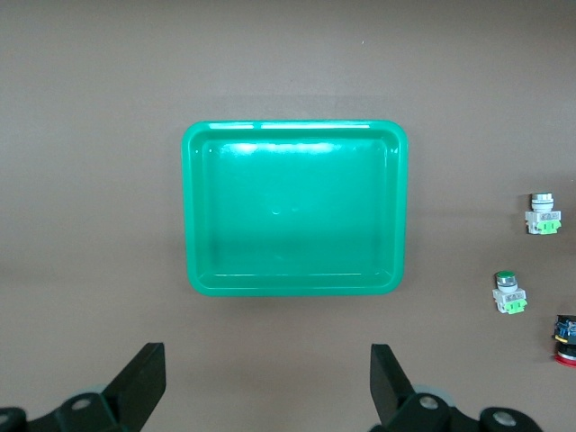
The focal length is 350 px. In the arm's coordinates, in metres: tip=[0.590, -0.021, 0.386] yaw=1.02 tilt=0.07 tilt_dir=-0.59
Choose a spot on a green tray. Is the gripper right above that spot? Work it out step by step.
Green tray: pixel (294, 204)
Going straight down, the gripper lands at: (285, 219)
Offset right in the picture ~ 0.016 m
Offset up in the picture ~ 0.024 m
Picture right, in the arm's axes = (cos(yaw), sin(yaw)) = (cos(1.02), sin(1.02)) = (0.523, 0.852)
Picture up, in the arm's axes = (-sin(yaw), cos(yaw)) = (-0.852, 0.523)
Move = offset right * picture right + offset up * picture up = 0.016 * (0.523, 0.852) + 0.024 * (-0.852, 0.523) = (-0.012, 0.026) m
Goal = tip + move = (0.590, -0.021) + (-0.012, 0.026) = (0.578, 0.005) m
Distance to move = sqrt((-0.012)**2 + 0.026**2) = 0.029 m
Lined up (within 0.02 m)? 0.029 >= 0.02, so no
